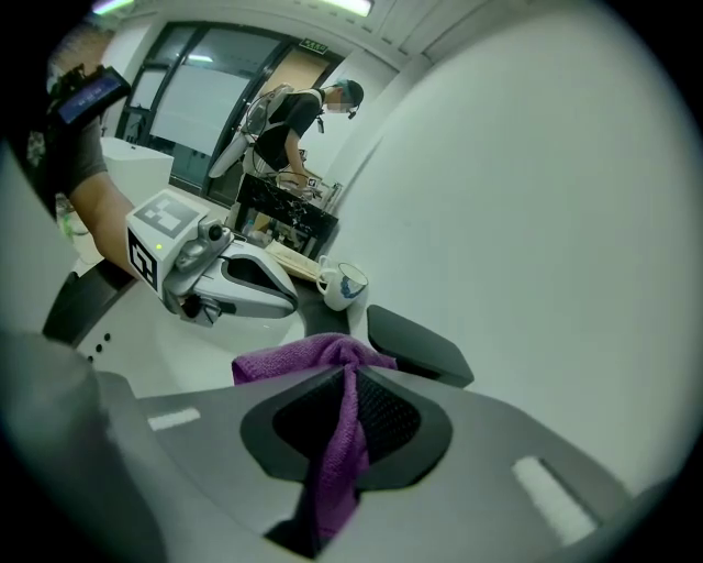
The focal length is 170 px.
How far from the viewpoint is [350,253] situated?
21.23 inches

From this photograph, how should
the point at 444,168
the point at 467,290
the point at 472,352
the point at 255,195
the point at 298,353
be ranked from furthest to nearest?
the point at 255,195
the point at 444,168
the point at 467,290
the point at 472,352
the point at 298,353

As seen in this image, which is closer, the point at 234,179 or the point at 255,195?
the point at 255,195

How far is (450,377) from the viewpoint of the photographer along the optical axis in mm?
91

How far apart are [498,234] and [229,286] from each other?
299mm

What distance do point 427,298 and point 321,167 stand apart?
2.007 metres

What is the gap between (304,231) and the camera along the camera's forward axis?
821 millimetres

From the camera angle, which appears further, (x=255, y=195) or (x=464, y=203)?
(x=255, y=195)

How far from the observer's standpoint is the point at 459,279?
0.184m

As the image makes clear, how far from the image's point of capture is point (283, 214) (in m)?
0.744

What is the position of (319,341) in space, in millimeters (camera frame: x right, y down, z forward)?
(-25, 45, 118)

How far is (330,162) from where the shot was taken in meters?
1.640

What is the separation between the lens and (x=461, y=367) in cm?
10.4

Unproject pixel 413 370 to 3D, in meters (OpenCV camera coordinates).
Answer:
(0.035, 0.051, 0.086)

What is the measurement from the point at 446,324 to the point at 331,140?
215.3cm

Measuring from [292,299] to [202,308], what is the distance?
0.365 feet

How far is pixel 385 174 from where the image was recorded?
584 mm

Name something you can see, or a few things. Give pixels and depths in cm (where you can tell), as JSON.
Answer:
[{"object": "purple cloth", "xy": [324, 363]}, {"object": "black faucet", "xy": [419, 343], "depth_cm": 10.1}]
